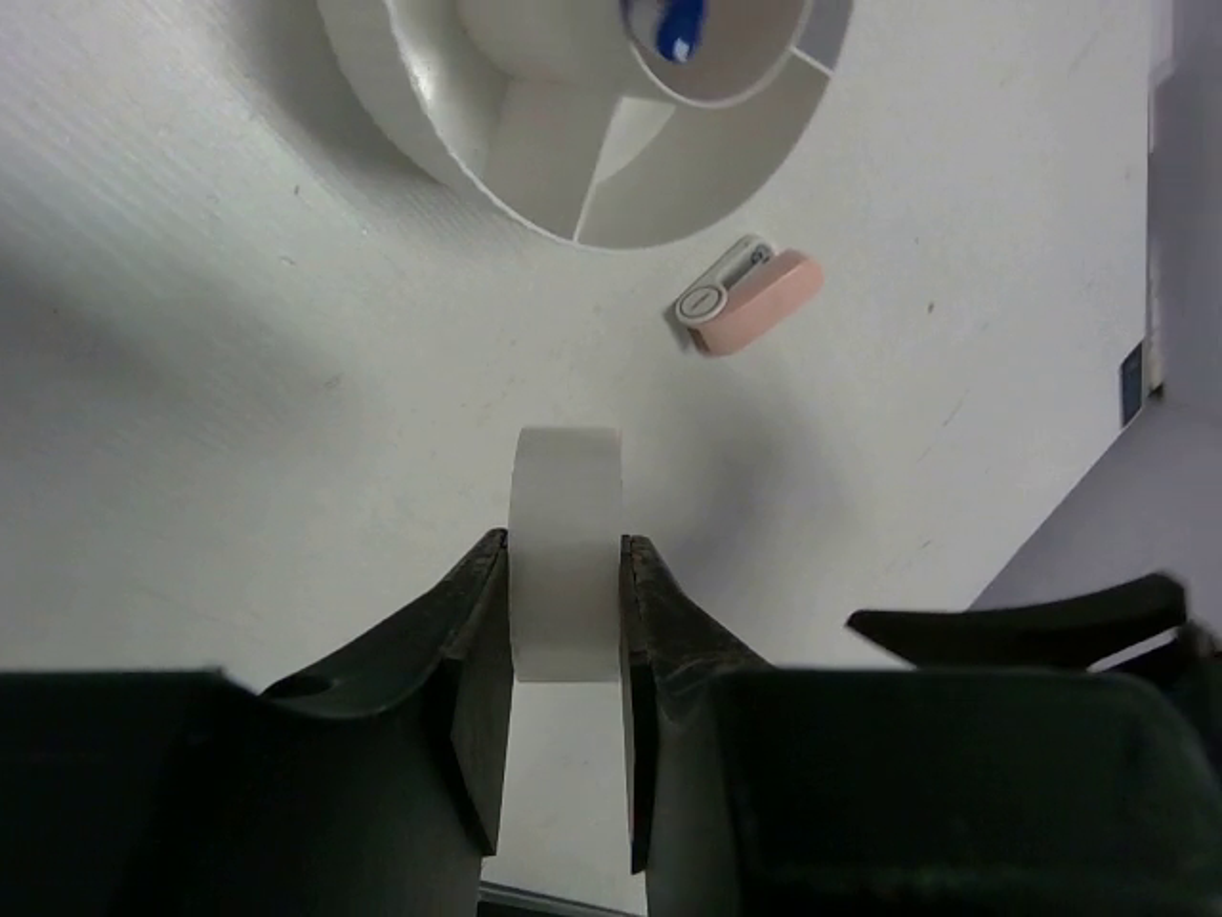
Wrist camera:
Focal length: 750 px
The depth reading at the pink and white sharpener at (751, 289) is 0.349 m.
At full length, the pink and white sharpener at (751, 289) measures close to 0.061 m.
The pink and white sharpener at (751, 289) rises 0.039 m from the tabletop.
